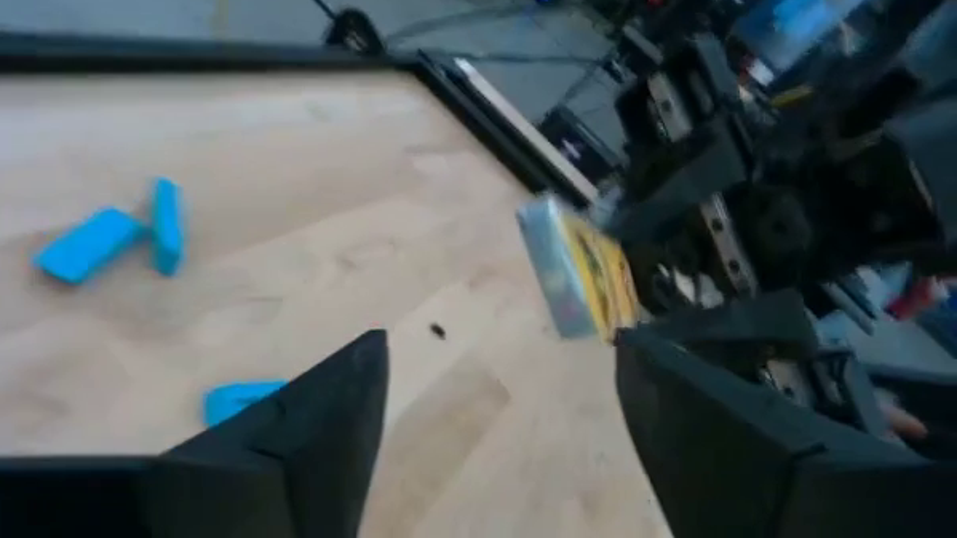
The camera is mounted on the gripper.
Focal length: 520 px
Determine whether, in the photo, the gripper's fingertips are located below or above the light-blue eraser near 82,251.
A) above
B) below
B
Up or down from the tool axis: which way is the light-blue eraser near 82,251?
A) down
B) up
A
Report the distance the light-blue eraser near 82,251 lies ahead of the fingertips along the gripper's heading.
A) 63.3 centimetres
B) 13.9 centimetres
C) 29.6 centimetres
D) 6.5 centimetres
B
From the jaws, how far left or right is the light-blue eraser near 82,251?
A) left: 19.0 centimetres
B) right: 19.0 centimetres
A
